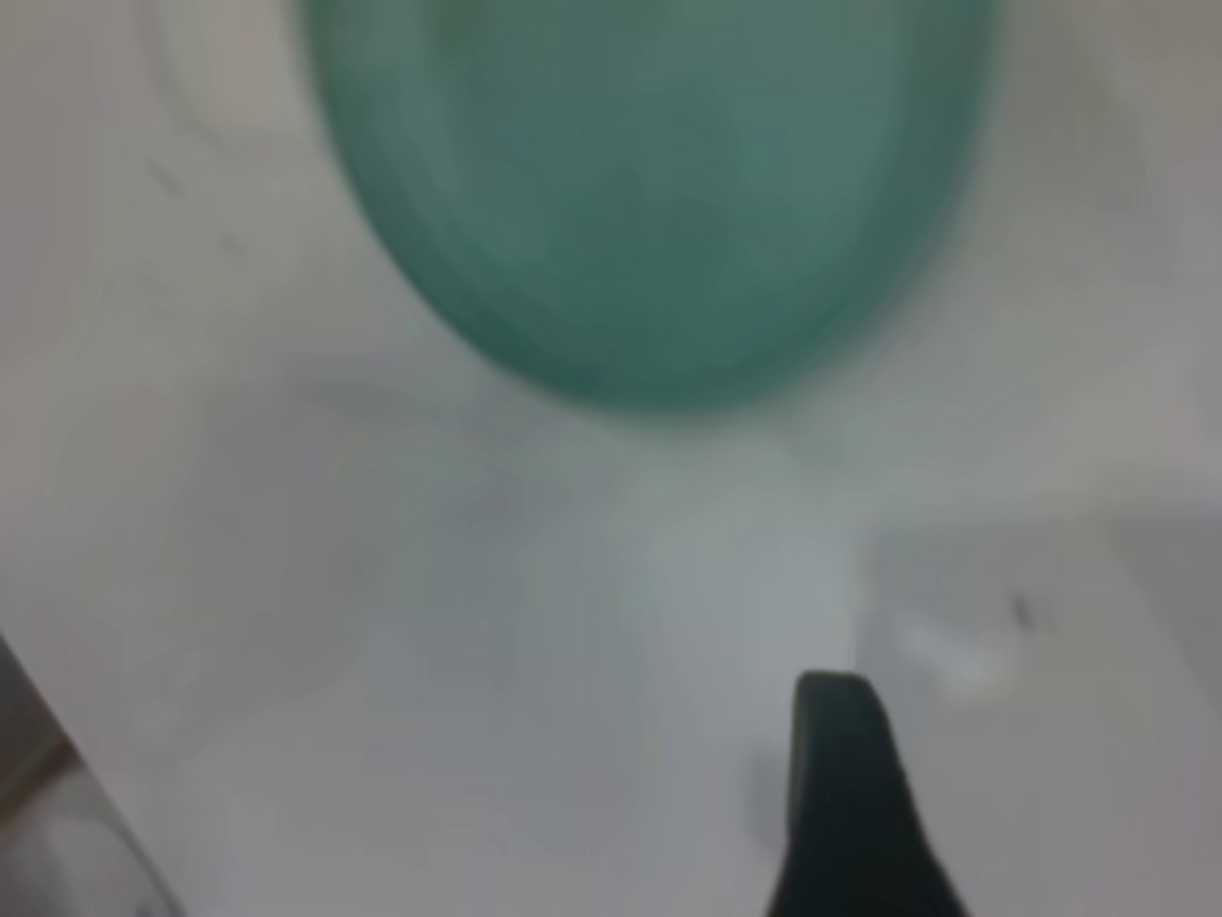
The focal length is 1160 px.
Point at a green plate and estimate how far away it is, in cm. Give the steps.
Location: (648, 190)
Edge pixels: (359, 206), (949, 206)
Apparent span = 949 - 359 = 590 px
True span ≈ 17.0 cm
Depth = focal length * true span / apparent span = 1160 * 17.0 / 590 = 33.4 cm
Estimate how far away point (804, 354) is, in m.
0.32
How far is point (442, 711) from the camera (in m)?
0.33
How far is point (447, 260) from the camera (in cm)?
34.0
